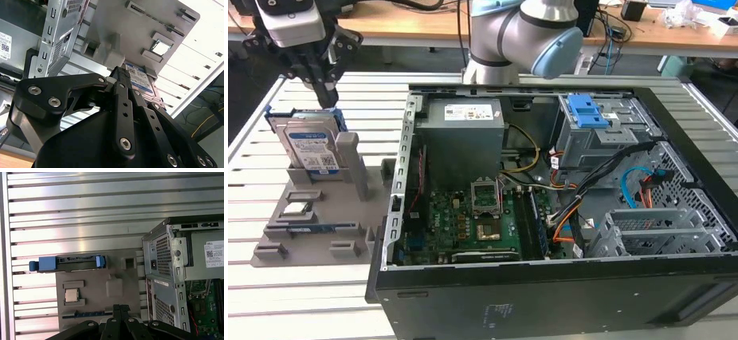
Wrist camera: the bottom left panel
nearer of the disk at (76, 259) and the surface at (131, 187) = disk at (76, 259)
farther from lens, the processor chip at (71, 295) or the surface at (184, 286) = processor chip at (71, 295)
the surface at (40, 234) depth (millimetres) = 379
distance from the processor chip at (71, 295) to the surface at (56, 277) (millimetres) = 63
